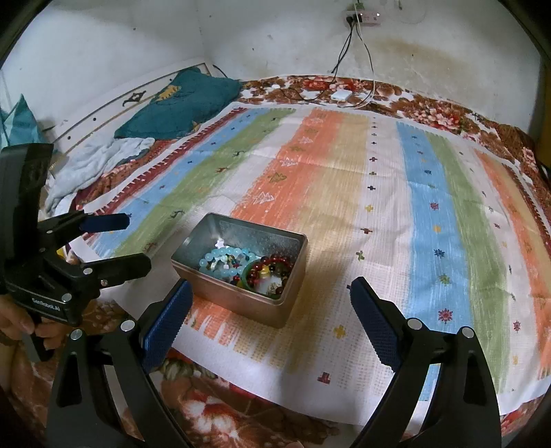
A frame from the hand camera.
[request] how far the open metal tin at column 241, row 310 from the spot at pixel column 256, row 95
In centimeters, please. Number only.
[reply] 101.7
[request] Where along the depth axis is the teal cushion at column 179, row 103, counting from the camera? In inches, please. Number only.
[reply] 28.9
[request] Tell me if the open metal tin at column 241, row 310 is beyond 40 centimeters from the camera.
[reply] Nope.
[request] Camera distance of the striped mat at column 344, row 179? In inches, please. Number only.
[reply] 16.3
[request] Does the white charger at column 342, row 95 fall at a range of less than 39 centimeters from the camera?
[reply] Nope.
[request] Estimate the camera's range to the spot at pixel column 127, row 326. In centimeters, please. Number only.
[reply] 6.4
